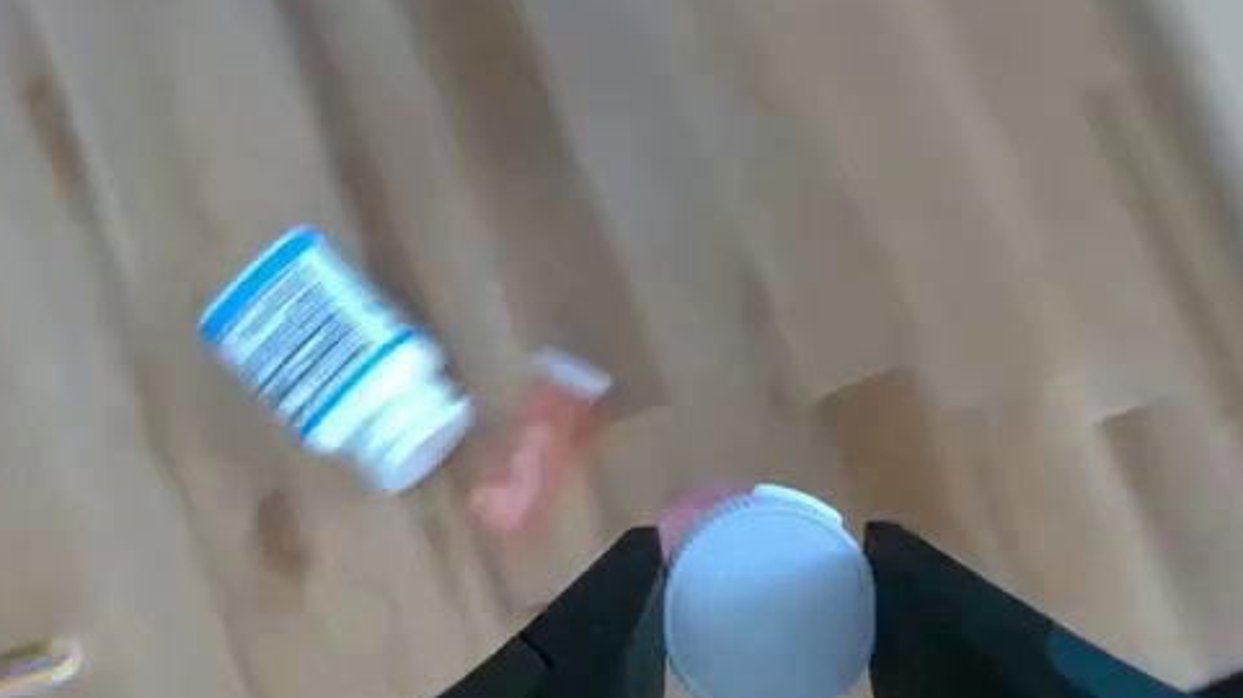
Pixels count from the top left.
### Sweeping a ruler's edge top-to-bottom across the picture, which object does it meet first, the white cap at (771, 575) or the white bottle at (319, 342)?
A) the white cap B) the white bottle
B

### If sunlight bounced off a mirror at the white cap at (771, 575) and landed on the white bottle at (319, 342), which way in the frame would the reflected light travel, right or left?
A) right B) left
B

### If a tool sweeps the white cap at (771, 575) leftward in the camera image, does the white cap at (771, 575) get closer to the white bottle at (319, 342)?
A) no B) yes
B

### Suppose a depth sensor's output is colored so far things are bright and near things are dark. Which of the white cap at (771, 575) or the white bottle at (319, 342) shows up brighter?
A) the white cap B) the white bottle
B

